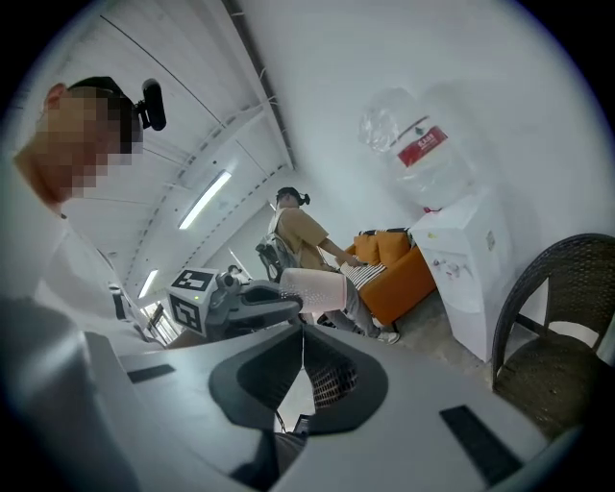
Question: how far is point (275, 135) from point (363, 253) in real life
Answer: 222 cm.

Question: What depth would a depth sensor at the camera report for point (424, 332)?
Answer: 84 cm.

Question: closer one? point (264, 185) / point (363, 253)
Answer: Point (363, 253).

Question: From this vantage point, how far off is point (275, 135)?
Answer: 189 cm.

